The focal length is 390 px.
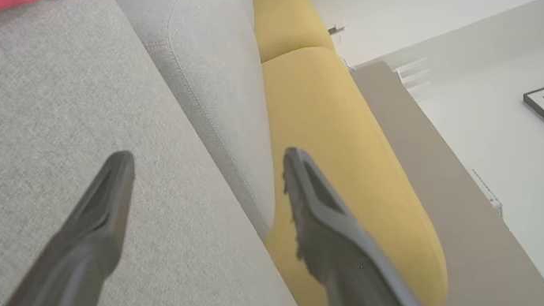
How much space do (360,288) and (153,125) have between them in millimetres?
300

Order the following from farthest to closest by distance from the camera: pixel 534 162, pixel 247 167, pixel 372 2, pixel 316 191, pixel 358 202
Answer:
1. pixel 372 2
2. pixel 534 162
3. pixel 358 202
4. pixel 247 167
5. pixel 316 191

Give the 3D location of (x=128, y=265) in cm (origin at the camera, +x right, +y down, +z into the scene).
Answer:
(-9.1, 7.2, 23.8)

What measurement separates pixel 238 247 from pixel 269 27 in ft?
5.661

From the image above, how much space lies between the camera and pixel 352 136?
1.184 meters

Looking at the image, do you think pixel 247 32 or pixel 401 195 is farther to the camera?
pixel 247 32

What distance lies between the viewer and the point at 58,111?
21.5 centimetres

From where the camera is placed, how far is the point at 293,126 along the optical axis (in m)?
1.298

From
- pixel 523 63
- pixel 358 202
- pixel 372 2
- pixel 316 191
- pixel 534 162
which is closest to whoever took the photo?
pixel 316 191

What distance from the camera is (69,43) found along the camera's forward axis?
0.247 metres

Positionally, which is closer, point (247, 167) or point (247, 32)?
point (247, 167)

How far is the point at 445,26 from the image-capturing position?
206.4 cm

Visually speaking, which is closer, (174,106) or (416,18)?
(174,106)

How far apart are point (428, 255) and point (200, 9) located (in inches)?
28.71

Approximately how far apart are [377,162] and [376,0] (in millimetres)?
1916

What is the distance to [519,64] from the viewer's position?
204.9 centimetres

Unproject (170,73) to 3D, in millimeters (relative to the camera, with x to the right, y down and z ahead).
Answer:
(-170, -133, 624)

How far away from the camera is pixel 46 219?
184 millimetres

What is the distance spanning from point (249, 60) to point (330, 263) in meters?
1.123

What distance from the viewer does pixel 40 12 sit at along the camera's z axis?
0.747 ft

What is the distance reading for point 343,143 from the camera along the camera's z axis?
116.6 centimetres

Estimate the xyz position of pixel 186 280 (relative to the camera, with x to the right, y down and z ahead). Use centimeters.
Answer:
(-6.8, 10.1, 30.5)

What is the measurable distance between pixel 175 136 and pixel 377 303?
1.118ft
